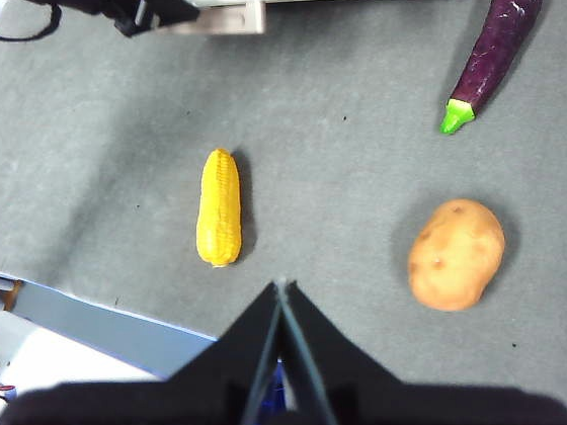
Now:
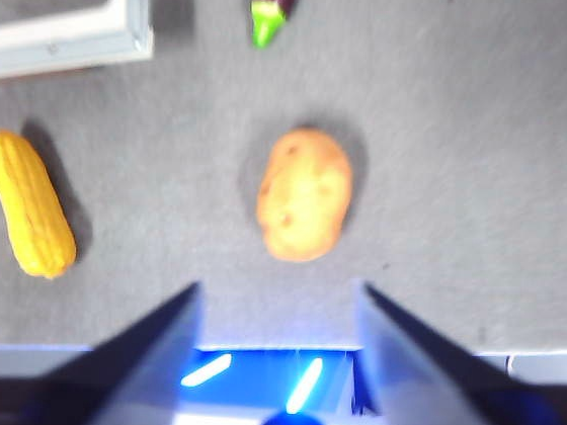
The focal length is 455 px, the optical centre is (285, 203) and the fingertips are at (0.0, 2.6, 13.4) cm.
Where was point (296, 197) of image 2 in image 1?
[453, 246]
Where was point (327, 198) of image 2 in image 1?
[481, 257]
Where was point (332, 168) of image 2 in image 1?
[491, 234]
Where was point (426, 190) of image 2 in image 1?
out of view
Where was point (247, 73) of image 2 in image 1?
[426, 151]
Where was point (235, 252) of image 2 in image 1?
[371, 292]
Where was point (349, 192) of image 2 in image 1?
[498, 264]
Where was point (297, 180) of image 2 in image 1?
[457, 233]
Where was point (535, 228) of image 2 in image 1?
out of view
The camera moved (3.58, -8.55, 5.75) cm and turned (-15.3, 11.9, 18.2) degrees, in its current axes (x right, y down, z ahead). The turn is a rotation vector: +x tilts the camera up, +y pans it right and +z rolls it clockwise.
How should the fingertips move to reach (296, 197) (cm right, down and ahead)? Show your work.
Same point in image 1: (453, 246)
Lens distortion: small
With the camera's turn undone = (453, 246) rotated by (15.3, -11.9, -18.2) degrees = (341, 87)
Disparity in y = 87 - 197 = -110 px
Pixels from centre = 87 - 203 = -116 px
Depth = (focal length * move down - pixels from centre * move ahead) / disparity = (455 * (-8.55) - (-116) * 5.75) / (-110) = (-3890.25 - (-667)) / (-110) = -3223.25 / (-110) = 29.3 cm
Right of the camera = (x - centre x) * depth / focal length = (296 - 285) * 29.3 / 455 = 0.7 cm
Down from the camera = (y - centre y) * depth / focal length = (197 - 203) * 29.3 / 455 = -0.4 cm
Offset = (right, down, depth) - fingertips = (0.7, -0.4, 29.3) - (0.0, 2.6, 13.4) = (0.7, -3.0, 15.9) cm
Between the fingers? no
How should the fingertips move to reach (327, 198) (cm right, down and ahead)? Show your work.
Same point in image 1: (481, 257)
Lens distortion: small
With the camera's turn undone = (481, 257) rotated by (15.3, -11.9, -18.2) degrees = (368, 90)
Disparity in y = 90 - 198 = -108 px
Pixels from centre = 90 - 203 = -113 px
Depth = (focal length * move down - pixels from centre * move ahead) / disparity = (455 * (-8.55) - (-113) * 5.75) / (-108) = (-3890.25 - (-649.75)) / (-108) = -3240.5 / (-108) = 30.0 cm
Right of the camera = (x - centre x) * depth / focal length = (327 - 285) * 30.0 / 455 = 2.8 cm
Down from the camera = (y - centre y) * depth / focal length = (198 - 203) * 30.0 / 455 = -0.3 cm
Offset = (right, down, depth) - fingertips = (2.8, -0.3, 30.0) - (0.0, 2.6, 13.4) = (2.8, -2.9, 16.6) cm
Between the fingers? no
